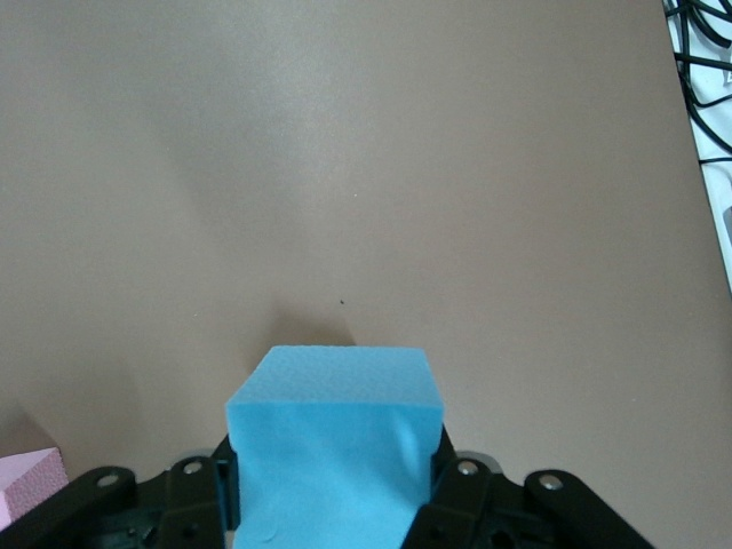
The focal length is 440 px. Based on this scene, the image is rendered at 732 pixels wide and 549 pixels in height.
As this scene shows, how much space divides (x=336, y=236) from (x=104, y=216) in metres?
0.17

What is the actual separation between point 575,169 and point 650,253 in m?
0.10

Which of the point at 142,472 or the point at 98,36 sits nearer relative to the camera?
the point at 98,36

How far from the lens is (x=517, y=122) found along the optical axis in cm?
35.6

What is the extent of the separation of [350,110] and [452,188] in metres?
0.10

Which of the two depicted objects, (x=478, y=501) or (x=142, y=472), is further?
(x=142, y=472)

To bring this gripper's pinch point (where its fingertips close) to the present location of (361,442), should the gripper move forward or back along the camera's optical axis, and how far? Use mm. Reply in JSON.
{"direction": "back", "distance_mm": 43}

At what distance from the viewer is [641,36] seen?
1.187ft

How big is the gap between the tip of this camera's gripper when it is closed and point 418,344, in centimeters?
20.8

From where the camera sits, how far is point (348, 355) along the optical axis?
164mm

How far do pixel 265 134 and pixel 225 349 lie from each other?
0.552 feet

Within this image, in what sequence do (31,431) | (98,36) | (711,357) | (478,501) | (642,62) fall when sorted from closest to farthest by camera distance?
1. (478,501)
2. (98,36)
3. (31,431)
4. (642,62)
5. (711,357)

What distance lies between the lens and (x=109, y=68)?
31.4 centimetres

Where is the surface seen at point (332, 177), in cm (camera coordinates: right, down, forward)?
(-2.9, -7.8, 34.3)

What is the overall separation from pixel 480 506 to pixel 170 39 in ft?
1.17

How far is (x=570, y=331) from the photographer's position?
0.38 m

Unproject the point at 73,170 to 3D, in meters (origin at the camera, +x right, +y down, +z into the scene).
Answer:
(-0.215, -0.079, 0.319)

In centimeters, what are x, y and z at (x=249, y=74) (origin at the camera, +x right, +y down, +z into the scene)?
(-8.9, -15.2, 32.7)

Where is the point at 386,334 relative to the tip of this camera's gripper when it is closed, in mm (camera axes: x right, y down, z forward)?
(24, -17, 197)

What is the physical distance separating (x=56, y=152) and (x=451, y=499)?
355mm

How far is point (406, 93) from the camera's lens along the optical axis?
343 millimetres

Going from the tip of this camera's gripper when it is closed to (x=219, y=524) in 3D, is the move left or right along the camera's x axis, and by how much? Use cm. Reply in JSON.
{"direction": "left", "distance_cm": 2.0}

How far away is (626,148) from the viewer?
0.37m

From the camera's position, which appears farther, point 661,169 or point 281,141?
point 661,169

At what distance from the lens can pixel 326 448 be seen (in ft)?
0.40

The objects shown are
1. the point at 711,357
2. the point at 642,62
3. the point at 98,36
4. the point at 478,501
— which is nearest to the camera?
the point at 478,501

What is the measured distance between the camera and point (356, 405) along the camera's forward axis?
120 millimetres
